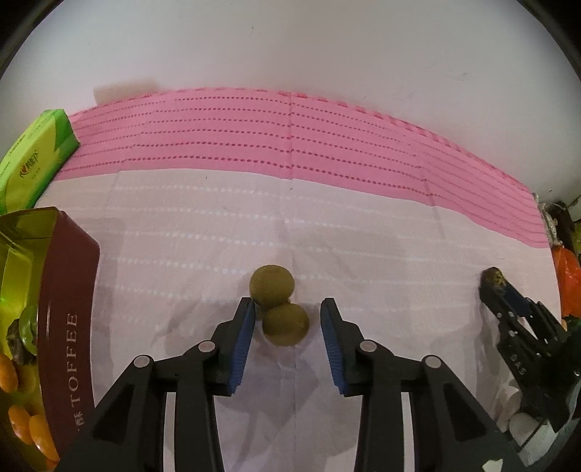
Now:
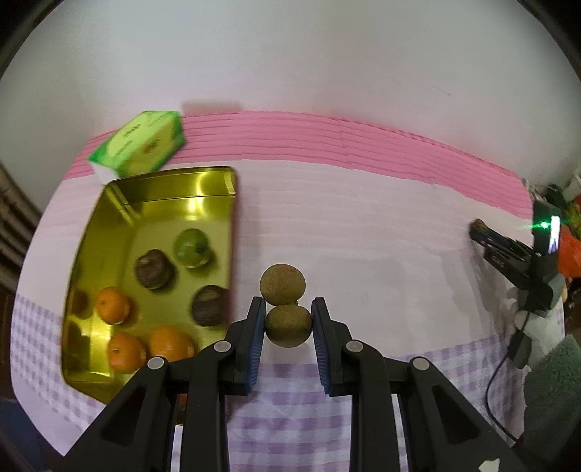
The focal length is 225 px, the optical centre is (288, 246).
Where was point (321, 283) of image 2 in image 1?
hidden
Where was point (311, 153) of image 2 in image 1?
[227, 151]
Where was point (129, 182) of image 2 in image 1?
[1, 222]
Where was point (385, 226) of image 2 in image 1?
hidden
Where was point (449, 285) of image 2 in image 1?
hidden
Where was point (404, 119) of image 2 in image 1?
[395, 101]
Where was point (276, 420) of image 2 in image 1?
out of view
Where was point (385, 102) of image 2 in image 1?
[368, 74]
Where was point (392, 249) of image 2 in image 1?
hidden
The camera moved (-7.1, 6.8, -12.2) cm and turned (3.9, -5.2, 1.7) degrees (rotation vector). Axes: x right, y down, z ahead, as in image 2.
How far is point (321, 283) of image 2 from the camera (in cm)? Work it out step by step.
Same point in image 1: hidden, so can't triangulate
Depth by eye ~ 21.5 cm
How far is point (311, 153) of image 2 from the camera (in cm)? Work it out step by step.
Same point in image 1: (227, 151)
Lens distortion: too large to triangulate
Depth by eye ~ 30.7 cm
